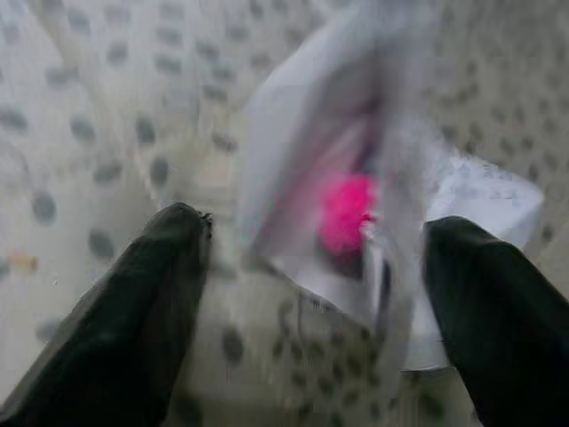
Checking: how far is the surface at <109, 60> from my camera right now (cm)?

11.0

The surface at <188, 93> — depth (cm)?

11.4

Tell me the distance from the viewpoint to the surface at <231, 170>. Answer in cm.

10.7

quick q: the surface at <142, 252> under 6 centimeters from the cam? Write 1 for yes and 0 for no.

0

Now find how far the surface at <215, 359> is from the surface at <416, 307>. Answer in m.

0.053

